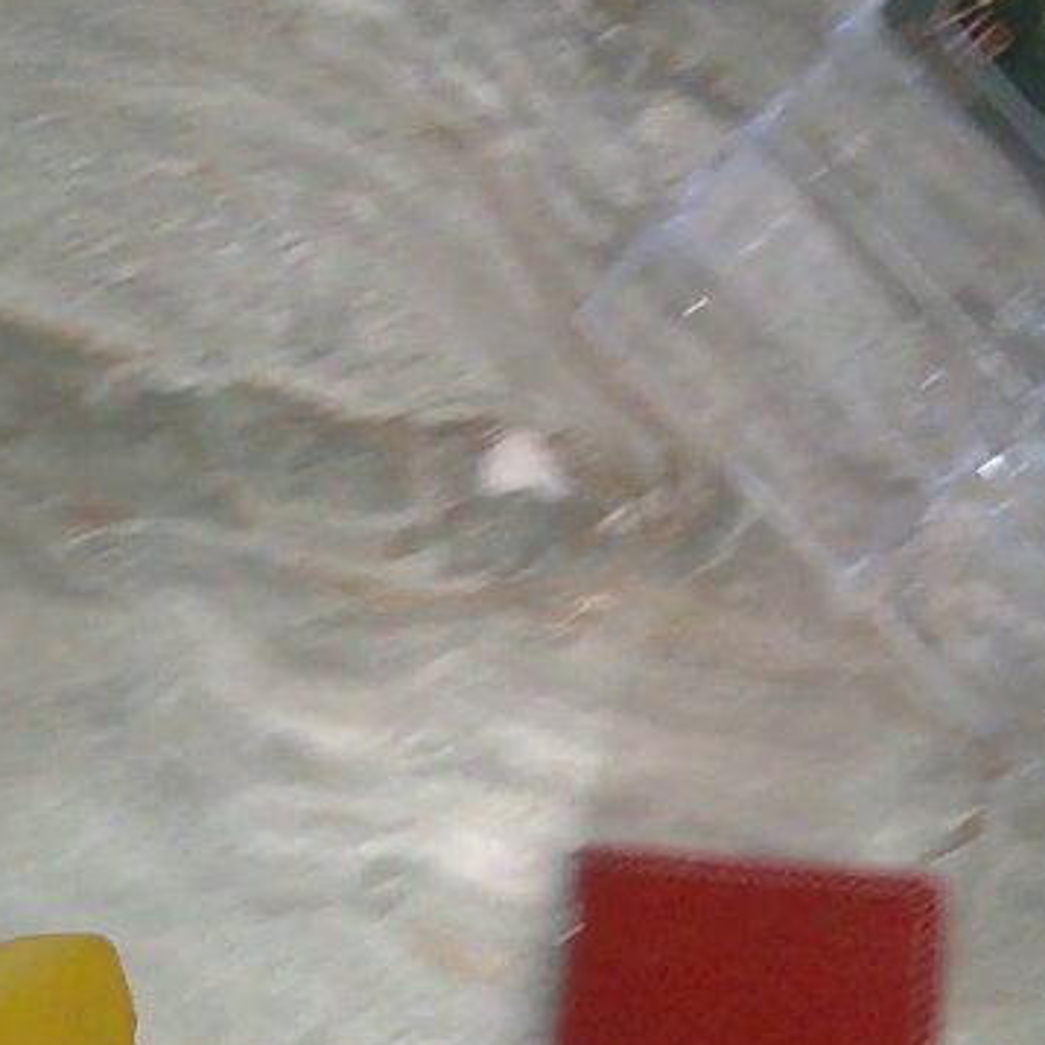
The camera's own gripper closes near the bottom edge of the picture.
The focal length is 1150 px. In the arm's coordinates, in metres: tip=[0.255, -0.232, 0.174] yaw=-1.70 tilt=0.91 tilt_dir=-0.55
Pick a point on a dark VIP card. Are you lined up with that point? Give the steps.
Dark VIP card: pixel (1040, 13)
Where the gripper would land if lowered vertically: (328, 999)
Offset right in the picture ≈ 0.121 m
Offset up in the picture ≈ 0.217 m
Picture right, in the arm's axes = (cos(yaw), sin(yaw)) = (cos(-1.70), sin(-1.70)) = (-0.129, -0.992)
Picture up, in the arm's axes = (-sin(yaw), cos(yaw)) = (0.992, -0.129)
Move = offset right * picture right + offset up * picture up = 0.121 * (-0.129, -0.992) + 0.217 * (0.992, -0.129) = (0.200, -0.148) m
New position = tip + move = (0.255, -0.232) + (0.200, -0.148) = (0.455, -0.380) m
Distance to move = sqrt(0.200^2 + (-0.148)^2) = 0.249 m
Lined up (within 0.02 m)? 0.249 >= 0.02, so no
